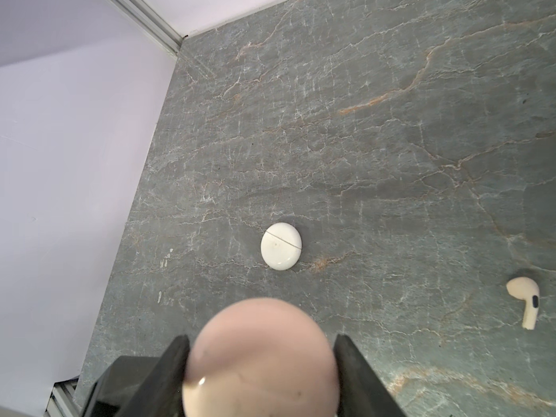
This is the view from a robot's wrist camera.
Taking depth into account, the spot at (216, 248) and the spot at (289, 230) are 130 mm apart.
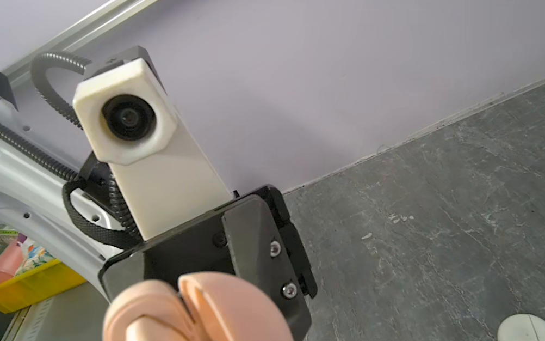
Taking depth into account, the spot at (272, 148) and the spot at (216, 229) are 533 mm apart.
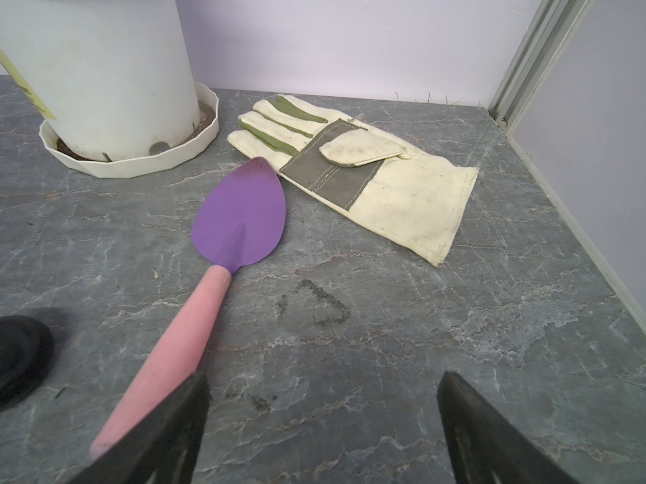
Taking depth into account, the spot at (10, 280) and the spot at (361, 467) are 253 mm apart.
